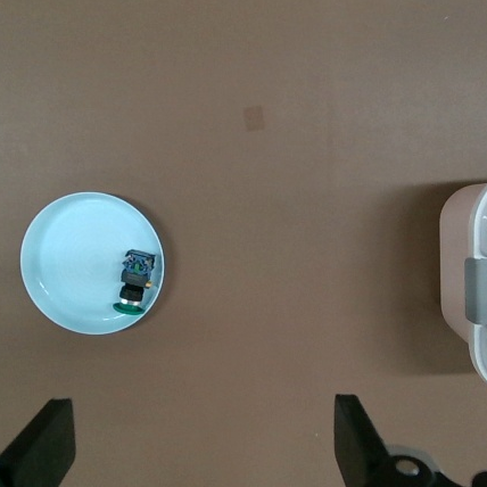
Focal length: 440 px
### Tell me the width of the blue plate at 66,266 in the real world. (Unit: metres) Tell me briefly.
Around 0.186 meters, I'd say.

